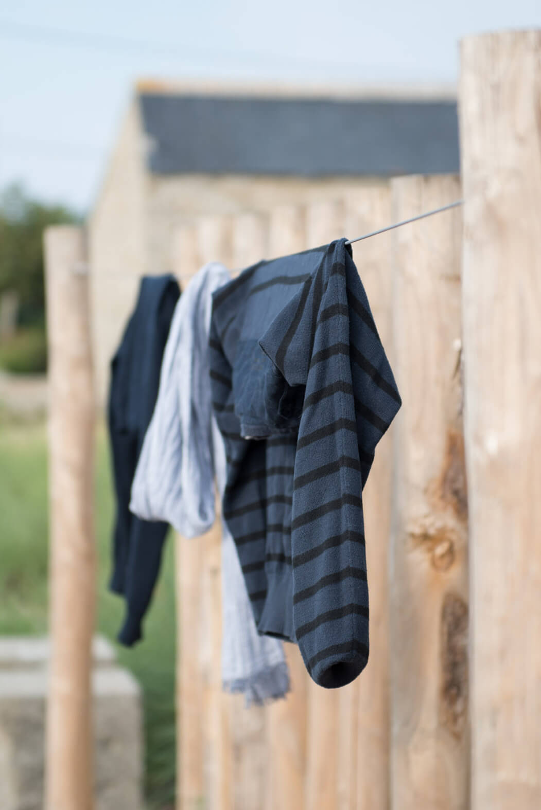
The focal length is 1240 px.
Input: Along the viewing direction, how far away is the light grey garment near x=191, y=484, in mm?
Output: It's roughly 1835 mm from the lens.
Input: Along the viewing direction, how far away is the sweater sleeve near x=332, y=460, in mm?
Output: It's roughly 1476 mm from the lens.
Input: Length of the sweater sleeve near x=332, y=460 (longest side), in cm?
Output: That's around 52.9 cm.
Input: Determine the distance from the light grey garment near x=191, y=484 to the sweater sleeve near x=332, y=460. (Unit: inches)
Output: Around 16.1 in.
